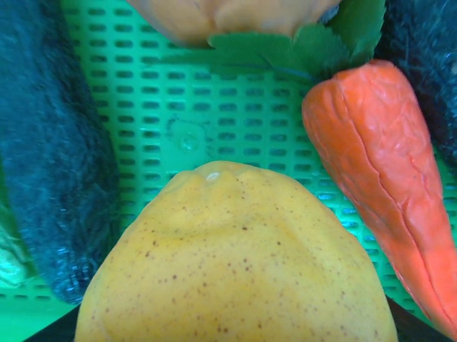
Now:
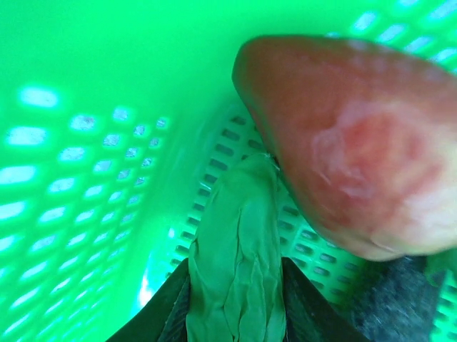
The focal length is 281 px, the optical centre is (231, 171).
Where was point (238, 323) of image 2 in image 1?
out of view
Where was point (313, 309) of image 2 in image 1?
on the gripper
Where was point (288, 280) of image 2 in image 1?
on the gripper
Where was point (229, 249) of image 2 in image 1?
out of view
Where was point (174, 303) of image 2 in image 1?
on the gripper
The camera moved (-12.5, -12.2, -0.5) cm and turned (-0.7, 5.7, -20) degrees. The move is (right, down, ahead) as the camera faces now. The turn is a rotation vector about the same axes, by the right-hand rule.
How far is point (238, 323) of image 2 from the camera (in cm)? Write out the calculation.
Same point in image 1: out of view, so can't triangulate
Estimated depth ≈ 7.0 cm
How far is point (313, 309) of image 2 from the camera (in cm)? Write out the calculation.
Same point in image 1: it moves with the camera, so can't triangulate
Estimated depth ≈ 6.0 cm
